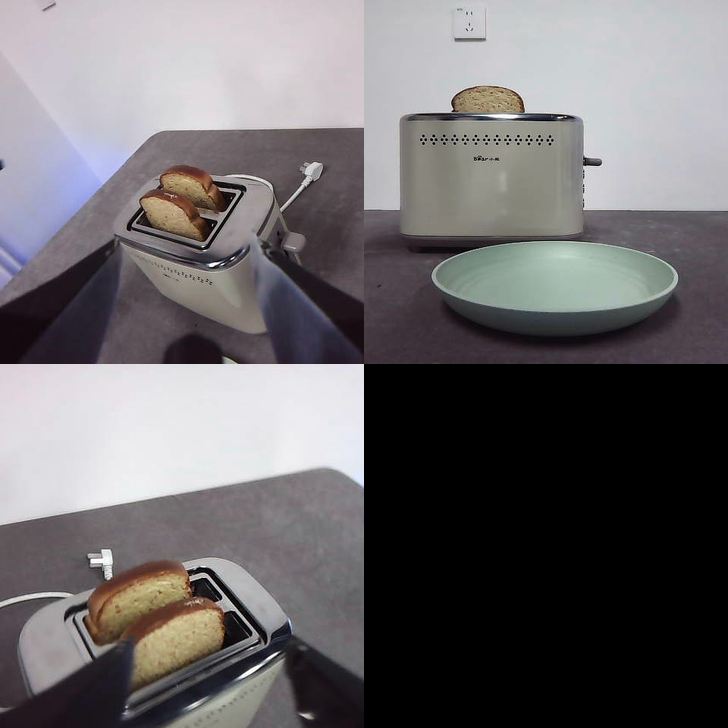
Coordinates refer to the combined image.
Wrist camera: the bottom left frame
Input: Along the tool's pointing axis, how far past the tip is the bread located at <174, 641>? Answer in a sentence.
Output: Along the tool axis, the bread located at <174, 641> sits beyond the tool tip by 6.7 inches.
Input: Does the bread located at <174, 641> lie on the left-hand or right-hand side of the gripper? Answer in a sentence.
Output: Relative to the end effector, the bread located at <174, 641> falls on the left.
